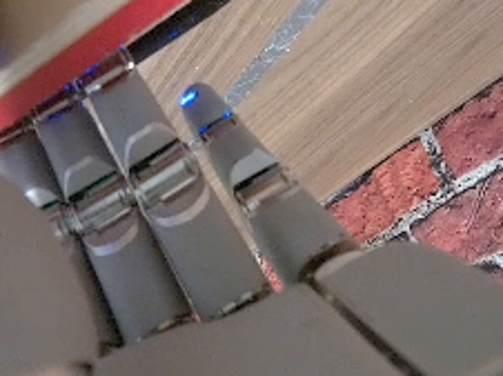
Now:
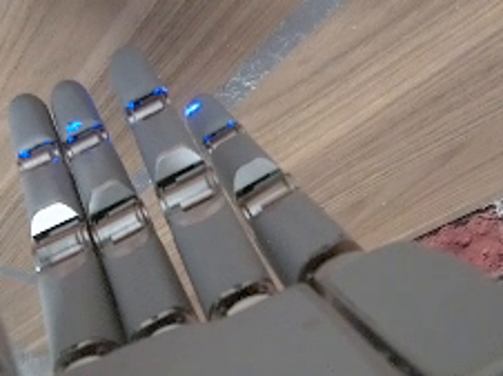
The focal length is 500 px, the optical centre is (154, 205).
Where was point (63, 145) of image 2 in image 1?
moved
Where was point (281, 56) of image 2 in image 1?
[312, 15]
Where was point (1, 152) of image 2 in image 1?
hidden
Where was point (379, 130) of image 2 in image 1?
[406, 45]
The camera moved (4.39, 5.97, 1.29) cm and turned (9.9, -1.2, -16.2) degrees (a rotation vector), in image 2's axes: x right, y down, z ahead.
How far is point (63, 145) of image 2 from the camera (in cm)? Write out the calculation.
In image 1: it moved, so can't triangulate
Estimated depth ≈ 14.3 cm
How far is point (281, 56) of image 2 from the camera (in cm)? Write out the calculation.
In image 1: (312, 15)
Lens distortion: small, but non-square pixels can throw off triangulation
Estimated depth ≈ 29.5 cm
